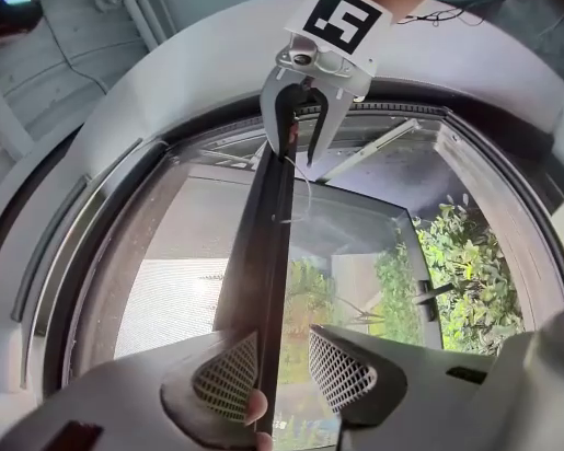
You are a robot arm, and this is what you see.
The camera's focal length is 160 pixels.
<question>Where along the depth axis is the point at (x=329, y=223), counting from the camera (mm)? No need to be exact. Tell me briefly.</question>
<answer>Along the camera's viewing axis, the point at (x=329, y=223) is 479 mm out.</answer>
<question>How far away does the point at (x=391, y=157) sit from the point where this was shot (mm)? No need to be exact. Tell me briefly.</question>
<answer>In camera coordinates, the point at (x=391, y=157) has a depth of 425 mm.</answer>
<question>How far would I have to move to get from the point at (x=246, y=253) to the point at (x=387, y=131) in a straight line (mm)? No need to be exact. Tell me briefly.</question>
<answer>The estimated distance from the point at (x=387, y=131) to the point at (x=246, y=253) is 460 mm.</answer>
